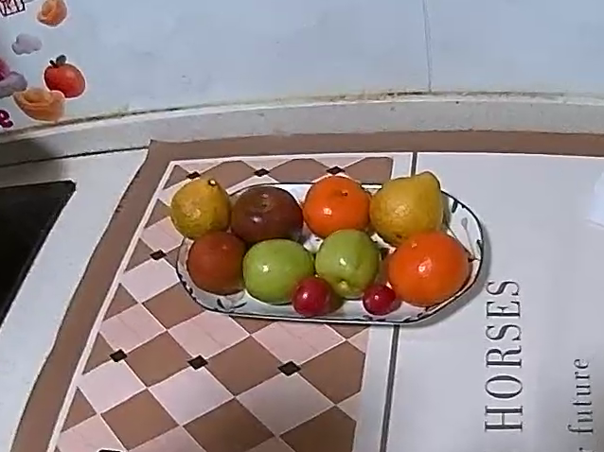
Input: Suppose a sheet of paper hides the photo's right half. Would most of the orange near <430, 265> be hidden?
Output: yes
Input: Which side of the frame, left or right, holds the orange near <430, 265>?
Output: right
